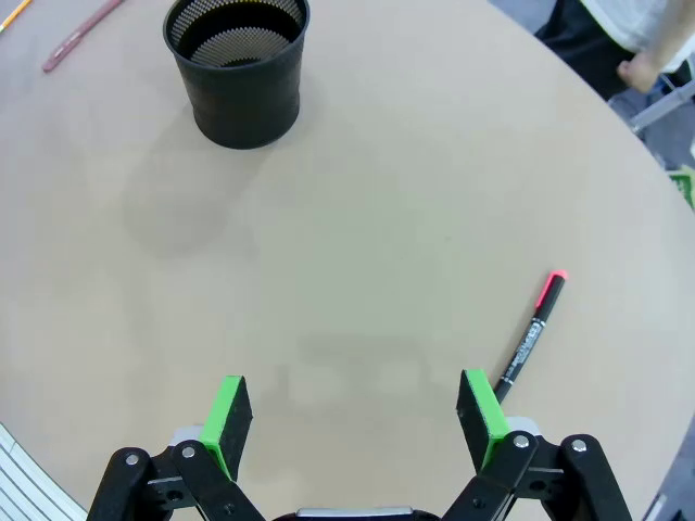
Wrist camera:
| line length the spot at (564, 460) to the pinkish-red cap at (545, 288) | 9.3 in. |
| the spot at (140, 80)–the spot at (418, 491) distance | 15.3 in. |
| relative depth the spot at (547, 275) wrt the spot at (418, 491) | 1.6 in. |
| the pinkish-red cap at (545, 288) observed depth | 11.6 in. |
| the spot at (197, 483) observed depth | 3.3 in. |
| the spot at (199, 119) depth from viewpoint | 9.9 in. |
